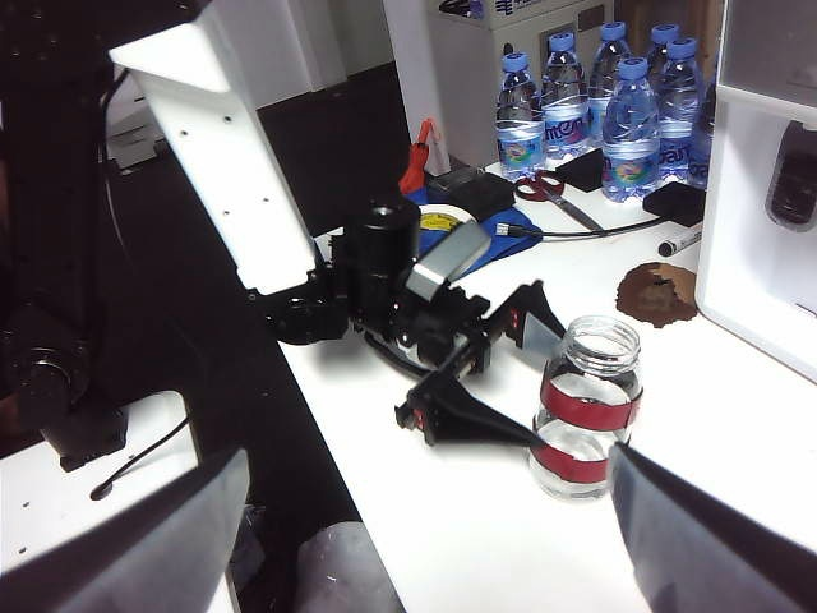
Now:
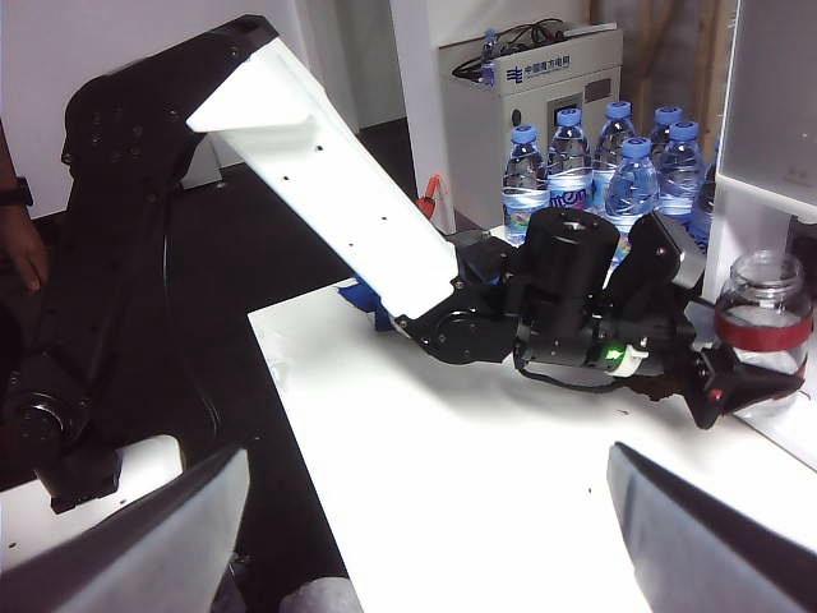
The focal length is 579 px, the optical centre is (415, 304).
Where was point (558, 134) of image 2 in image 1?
[551, 61]
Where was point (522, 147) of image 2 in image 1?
[514, 76]
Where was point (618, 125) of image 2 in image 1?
[613, 48]
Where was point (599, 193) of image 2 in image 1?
[596, 121]
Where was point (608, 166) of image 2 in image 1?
[604, 92]
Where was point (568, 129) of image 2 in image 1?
[561, 55]
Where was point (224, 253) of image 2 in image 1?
hidden
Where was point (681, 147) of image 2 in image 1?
[679, 66]
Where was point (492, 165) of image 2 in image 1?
[484, 100]
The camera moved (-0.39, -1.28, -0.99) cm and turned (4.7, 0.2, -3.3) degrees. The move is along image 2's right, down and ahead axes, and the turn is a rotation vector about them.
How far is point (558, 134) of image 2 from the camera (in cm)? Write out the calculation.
Same point in image 1: (551, 61)
Lens distortion: small
Without the rotation = (551, 61) rotated by (-4.7, -0.2, 3.3) degrees = (557, 123)
Shift in y = 123 − 134 = -11 px
Pixels from centre = 123 − 304 = -181 px
Depth = (focal length × move down − pixels from centre × move ahead) ÷ shift = (579 × (-1.28) − (-181) × (-0.99)) ÷ (-11) = (-741.12 − 179.19) ÷ (-11) = -920.31 ÷ (-11) = 83.7 cm
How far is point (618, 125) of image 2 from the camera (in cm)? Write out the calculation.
Same point in image 1: (613, 48)
Lens distortion: small
Without the rotation = (613, 48) rotated by (-4.7, -0.2, 3.3) degrees = (617, 114)
Shift in y = 114 − 125 = -11 px
Pixels from centre = 114 − 304 = -190 px
Depth = (focal length × move down − pixels from centre × move ahead) ÷ shift = (579 × (-1.28) − (-190) × (-0.99)) ÷ (-11) = (-741.12 − 188.1) ÷ (-11) = -929.22 ÷ (-11) = 84.5 cm
